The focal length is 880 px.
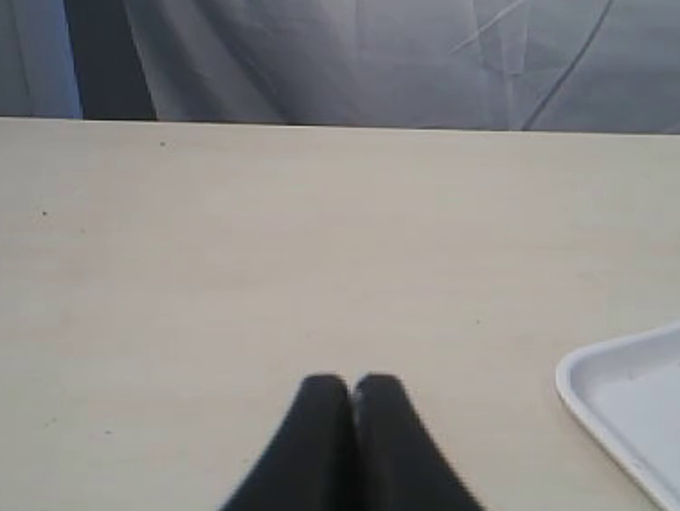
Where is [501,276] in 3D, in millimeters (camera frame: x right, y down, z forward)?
(92, 12, 505)

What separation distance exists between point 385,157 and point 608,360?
0.261 meters

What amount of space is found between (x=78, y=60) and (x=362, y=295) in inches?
22.63

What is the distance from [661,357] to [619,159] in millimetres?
242

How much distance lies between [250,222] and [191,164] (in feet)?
0.316

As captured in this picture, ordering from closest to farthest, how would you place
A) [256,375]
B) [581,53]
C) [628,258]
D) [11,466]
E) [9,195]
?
[11,466], [256,375], [628,258], [9,195], [581,53]

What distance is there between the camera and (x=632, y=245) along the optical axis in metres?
0.536

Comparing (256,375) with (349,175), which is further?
(349,175)

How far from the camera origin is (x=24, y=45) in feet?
2.984

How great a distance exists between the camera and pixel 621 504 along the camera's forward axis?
362 millimetres

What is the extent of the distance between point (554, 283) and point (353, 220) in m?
0.133

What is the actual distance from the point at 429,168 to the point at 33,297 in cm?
28.3

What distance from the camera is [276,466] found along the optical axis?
0.302 feet

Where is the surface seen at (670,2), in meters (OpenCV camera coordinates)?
(0.280, -0.214, 0.741)

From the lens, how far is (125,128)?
0.681m

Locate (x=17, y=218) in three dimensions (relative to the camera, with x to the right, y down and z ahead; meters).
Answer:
(-0.202, -0.023, 0.558)

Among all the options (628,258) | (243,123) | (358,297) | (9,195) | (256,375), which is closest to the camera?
(256,375)

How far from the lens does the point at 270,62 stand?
0.825 meters

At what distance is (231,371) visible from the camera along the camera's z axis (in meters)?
0.430

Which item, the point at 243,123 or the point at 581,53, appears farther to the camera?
the point at 243,123

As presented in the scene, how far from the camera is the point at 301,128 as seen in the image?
0.684 metres

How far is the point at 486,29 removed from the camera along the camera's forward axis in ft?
2.530
